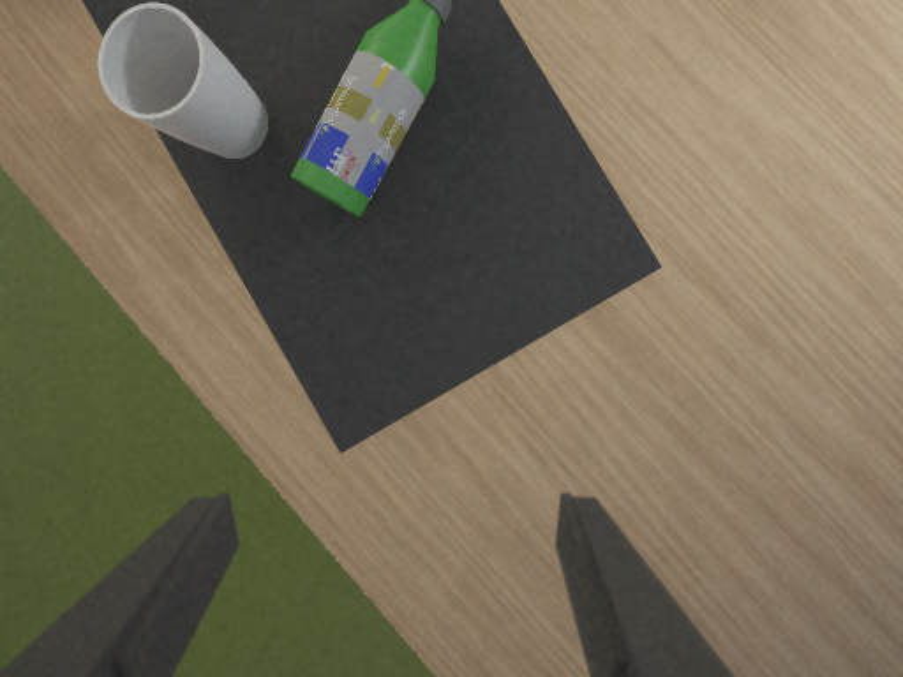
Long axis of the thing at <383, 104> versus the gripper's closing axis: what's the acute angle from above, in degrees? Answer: 60
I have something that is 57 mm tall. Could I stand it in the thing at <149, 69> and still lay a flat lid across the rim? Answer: Yep.
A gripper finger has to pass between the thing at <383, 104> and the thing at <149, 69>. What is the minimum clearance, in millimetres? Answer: 50
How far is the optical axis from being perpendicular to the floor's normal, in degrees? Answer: 83
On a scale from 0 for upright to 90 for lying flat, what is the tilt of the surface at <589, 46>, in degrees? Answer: 90
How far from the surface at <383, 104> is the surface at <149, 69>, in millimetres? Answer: 170
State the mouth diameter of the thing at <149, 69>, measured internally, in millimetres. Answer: 66
